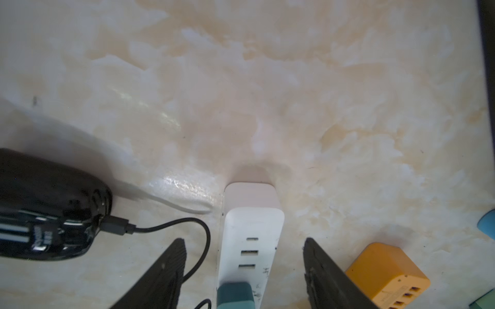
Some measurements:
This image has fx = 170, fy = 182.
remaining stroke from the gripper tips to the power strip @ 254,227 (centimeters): 1.5
